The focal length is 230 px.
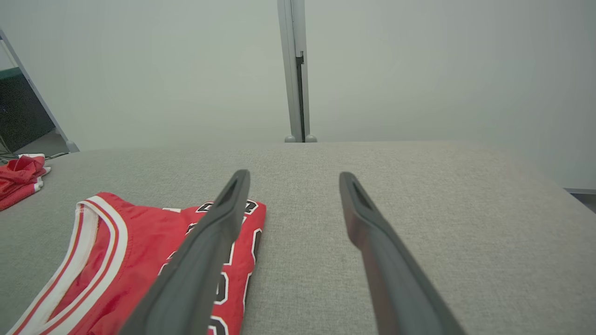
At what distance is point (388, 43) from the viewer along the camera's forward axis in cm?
59.0

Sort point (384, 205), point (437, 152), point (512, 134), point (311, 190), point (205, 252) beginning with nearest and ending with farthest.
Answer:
point (205, 252)
point (384, 205)
point (311, 190)
point (437, 152)
point (512, 134)

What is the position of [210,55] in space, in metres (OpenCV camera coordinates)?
(-0.257, -0.325, 0.667)

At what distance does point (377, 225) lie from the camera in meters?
0.078

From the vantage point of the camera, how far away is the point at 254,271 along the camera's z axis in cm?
23.1

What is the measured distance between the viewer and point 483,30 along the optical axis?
540mm

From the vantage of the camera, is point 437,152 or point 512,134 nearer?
point 437,152

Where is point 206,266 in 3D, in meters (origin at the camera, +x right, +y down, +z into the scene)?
(-0.026, 0.029, 0.063)

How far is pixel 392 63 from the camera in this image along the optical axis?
2.011ft

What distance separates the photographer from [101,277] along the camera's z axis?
19.9 centimetres

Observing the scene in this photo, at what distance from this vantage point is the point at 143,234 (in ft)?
0.789

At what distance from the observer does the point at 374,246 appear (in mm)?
72

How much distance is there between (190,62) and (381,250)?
0.787 m

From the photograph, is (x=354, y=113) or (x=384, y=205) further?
(x=354, y=113)

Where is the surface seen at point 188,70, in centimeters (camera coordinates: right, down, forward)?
(-33.7, -29.5, 70.0)

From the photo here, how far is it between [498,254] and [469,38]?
57.2 centimetres

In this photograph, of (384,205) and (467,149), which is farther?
(467,149)

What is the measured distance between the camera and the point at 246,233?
0.238 m

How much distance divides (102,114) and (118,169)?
588 mm

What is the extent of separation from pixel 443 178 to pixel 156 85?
84.5 centimetres

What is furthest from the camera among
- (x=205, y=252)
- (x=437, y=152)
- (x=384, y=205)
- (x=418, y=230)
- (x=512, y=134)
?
(x=512, y=134)

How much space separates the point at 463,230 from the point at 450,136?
1.790 ft

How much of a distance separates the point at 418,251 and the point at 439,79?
56.6cm
